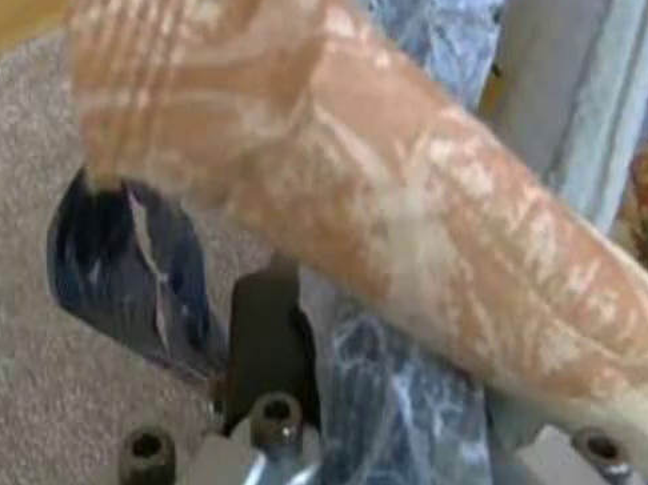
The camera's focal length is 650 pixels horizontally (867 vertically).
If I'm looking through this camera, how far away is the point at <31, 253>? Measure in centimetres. 31 cm.
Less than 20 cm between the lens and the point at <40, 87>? No.
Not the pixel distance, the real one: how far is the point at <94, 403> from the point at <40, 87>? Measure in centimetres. 13 cm.
